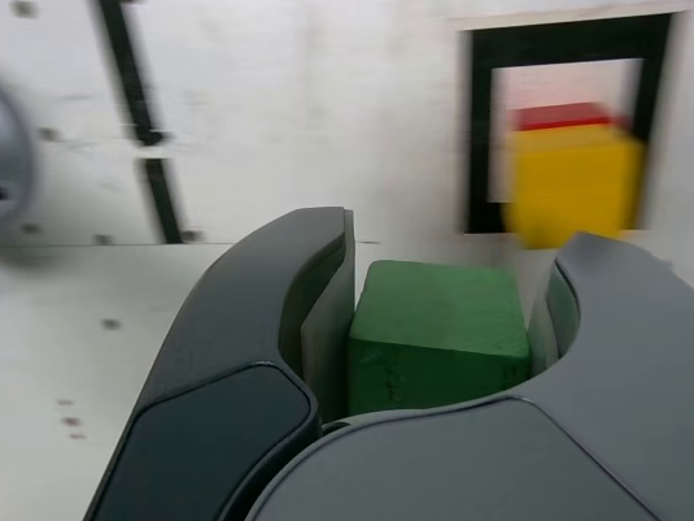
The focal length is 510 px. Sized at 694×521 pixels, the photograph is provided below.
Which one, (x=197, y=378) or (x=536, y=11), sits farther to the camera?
(x=536, y=11)

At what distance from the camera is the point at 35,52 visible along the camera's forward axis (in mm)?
282

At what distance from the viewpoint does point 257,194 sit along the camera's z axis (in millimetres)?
299

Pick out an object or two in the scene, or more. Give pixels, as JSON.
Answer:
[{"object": "solid green cube", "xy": [439, 335]}]

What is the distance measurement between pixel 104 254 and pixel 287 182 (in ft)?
0.462

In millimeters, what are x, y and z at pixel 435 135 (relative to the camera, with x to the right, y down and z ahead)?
(46, -65, 270)

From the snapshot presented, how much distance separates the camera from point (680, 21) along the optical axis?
9.13 inches

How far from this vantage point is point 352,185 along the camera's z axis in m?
0.289

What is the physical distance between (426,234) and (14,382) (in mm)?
358

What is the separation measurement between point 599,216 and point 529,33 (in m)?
0.093

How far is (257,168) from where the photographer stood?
11.51 inches

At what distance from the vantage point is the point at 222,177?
29.8 cm

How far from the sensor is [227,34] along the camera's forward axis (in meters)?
0.263

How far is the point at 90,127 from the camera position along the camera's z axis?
0.975 feet

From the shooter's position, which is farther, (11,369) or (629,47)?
(11,369)

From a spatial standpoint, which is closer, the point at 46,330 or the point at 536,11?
the point at 536,11

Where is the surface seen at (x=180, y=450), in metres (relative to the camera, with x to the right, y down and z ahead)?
(-0.022, 0.025, 0.065)

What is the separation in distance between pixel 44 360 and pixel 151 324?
11.0 cm
